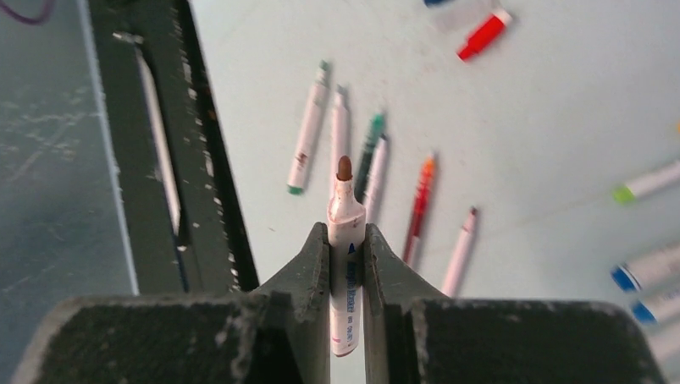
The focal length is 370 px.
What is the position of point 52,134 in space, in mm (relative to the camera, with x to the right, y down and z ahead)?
(-344, -68, 440)

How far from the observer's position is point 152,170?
1.217 feet

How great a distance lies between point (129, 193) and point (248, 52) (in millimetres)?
192

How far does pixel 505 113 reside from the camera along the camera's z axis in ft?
0.818

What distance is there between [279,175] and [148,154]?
15.5 centimetres

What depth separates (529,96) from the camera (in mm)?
244

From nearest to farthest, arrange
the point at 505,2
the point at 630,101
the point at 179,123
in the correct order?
1. the point at 630,101
2. the point at 505,2
3. the point at 179,123

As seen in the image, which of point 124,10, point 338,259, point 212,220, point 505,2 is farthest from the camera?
point 124,10

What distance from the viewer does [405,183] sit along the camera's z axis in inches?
10.82

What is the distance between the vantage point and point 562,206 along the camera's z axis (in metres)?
0.233

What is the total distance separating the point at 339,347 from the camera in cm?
14.1

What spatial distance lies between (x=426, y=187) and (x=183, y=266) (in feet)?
0.793

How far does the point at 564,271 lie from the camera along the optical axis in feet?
0.758

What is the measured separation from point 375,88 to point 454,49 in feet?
0.213

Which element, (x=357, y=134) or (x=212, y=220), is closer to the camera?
(x=357, y=134)

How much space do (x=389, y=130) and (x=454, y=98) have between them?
0.053 metres

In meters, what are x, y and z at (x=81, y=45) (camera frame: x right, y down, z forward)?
(-0.301, -0.172, 0.427)

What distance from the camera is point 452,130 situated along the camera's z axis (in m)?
0.263

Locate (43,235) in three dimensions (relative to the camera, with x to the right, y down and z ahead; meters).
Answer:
(-0.350, 0.051, 0.436)

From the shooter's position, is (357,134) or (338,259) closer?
(338,259)

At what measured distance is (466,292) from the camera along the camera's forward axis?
25.4cm

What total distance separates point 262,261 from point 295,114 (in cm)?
13.1

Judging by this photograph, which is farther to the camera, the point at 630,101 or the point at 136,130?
the point at 136,130
